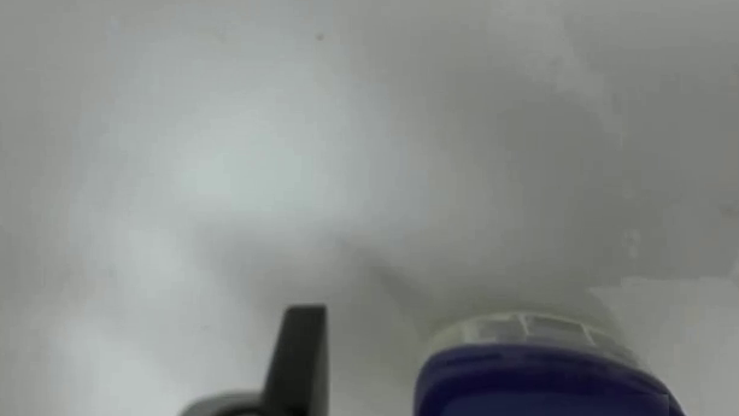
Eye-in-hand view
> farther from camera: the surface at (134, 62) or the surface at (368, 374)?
the surface at (368, 374)
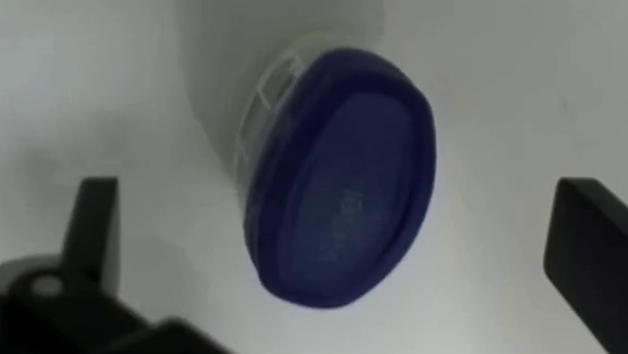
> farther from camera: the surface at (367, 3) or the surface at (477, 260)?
the surface at (477, 260)
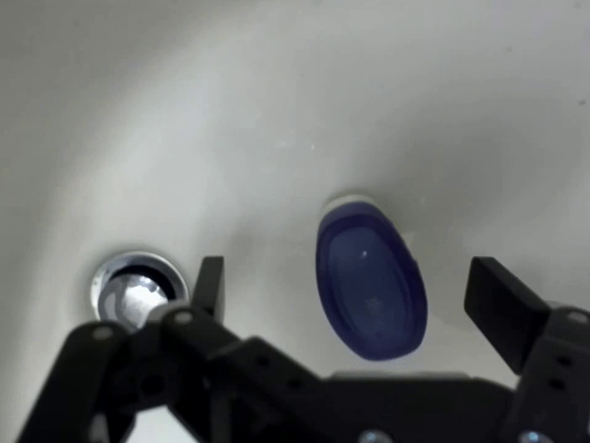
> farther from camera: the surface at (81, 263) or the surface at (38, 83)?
the surface at (81, 263)
